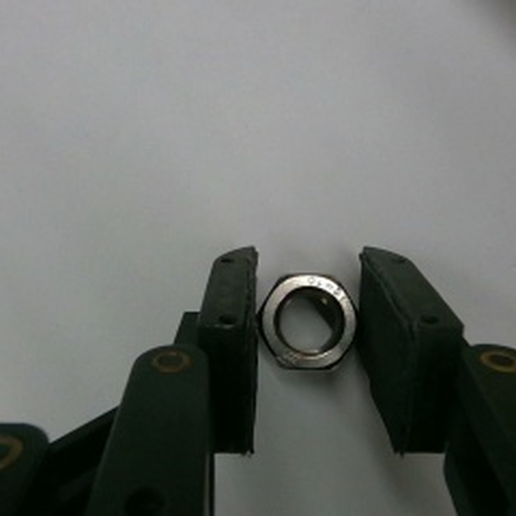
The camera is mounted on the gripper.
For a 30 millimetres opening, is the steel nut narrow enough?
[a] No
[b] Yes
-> [b] Yes
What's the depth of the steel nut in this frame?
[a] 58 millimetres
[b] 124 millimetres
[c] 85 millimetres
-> [c] 85 millimetres
